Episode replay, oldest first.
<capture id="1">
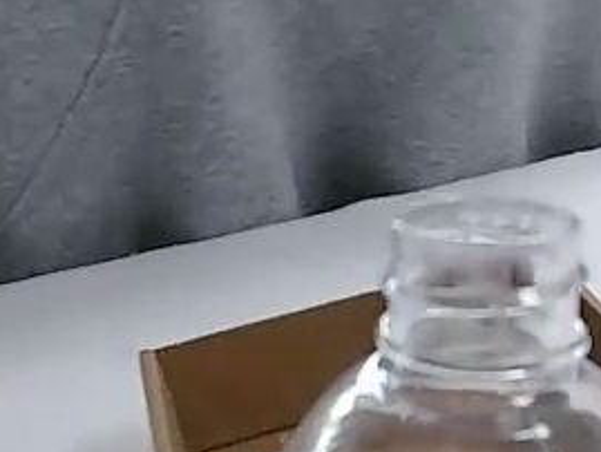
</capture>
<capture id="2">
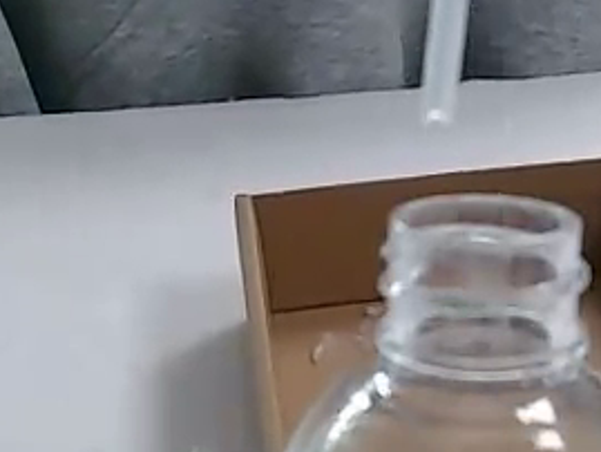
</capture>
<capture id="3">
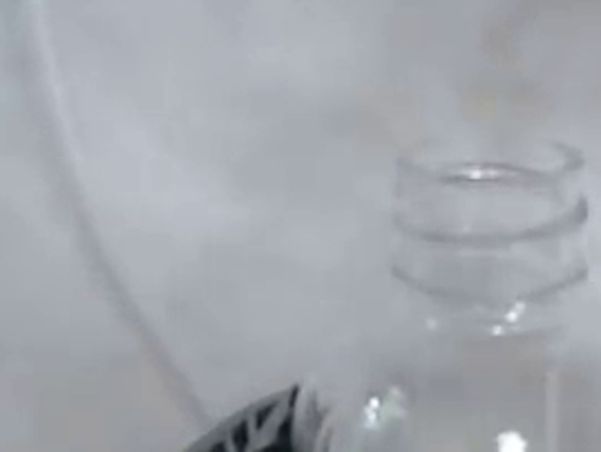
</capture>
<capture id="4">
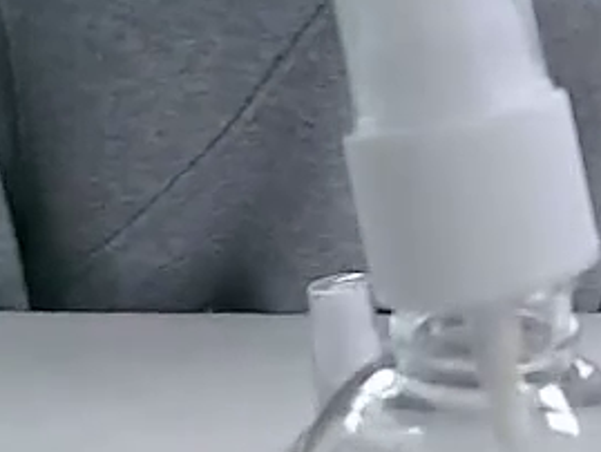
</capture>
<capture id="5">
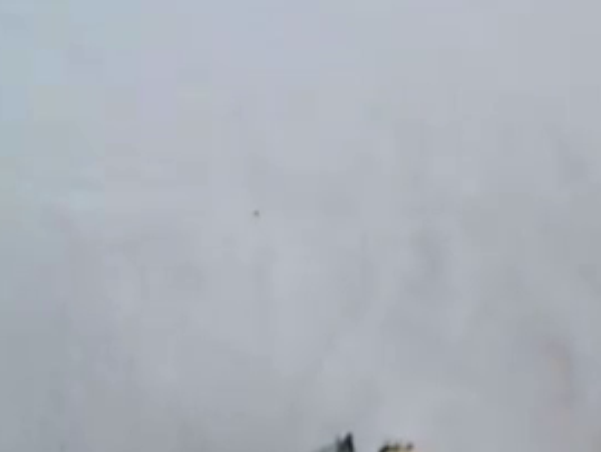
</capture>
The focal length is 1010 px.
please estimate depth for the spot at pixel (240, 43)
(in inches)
10.3
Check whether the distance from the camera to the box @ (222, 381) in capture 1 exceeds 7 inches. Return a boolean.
True
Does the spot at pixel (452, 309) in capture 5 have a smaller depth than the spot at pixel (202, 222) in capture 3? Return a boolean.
False
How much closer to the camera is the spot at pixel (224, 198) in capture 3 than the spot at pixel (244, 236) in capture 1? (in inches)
16.6
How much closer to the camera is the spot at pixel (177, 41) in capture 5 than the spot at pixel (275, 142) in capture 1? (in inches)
11.1
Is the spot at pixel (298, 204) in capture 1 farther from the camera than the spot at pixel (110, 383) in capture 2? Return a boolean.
True
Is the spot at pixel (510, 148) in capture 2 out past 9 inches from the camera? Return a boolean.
True
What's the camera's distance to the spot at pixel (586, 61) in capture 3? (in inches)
4.8
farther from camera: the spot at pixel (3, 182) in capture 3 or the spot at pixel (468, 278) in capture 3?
spot at pixel (3, 182) in capture 3
